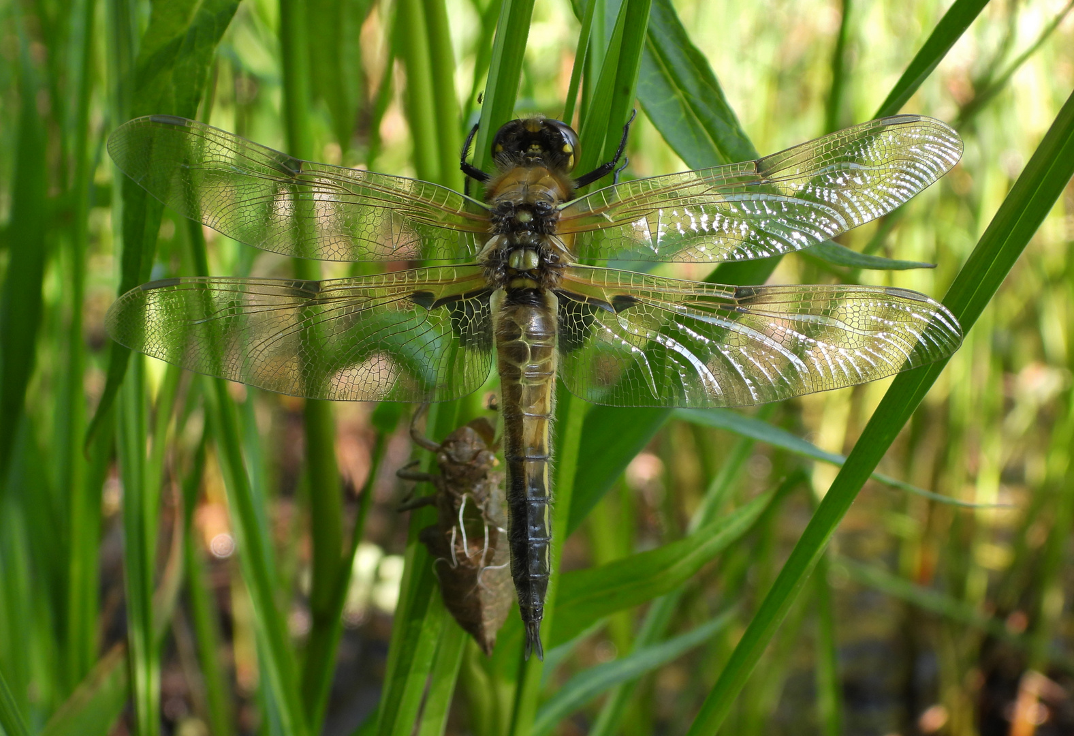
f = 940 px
the dragonfly seen at x=537, y=283 estimated length	6.9 centimeters.
